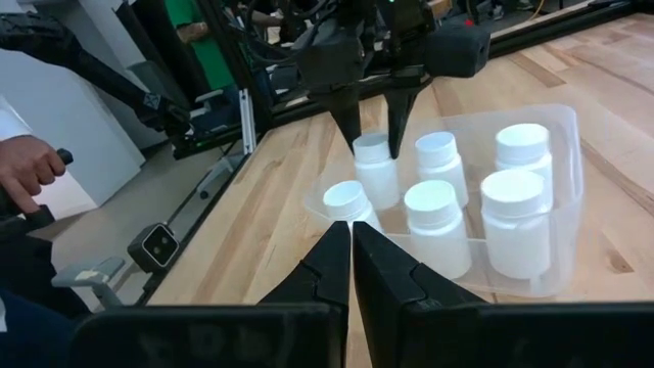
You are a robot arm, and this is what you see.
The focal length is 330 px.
Give the true size of the pill bottle at (x=514, y=198) along its longest axis. No need to be exact. Write numbers in words.
seventy-three millimetres
Find the distance between the pill bottle at (x=514, y=198) and the camera. No need to be exact. Write numbers in words.
two hundred nine millimetres
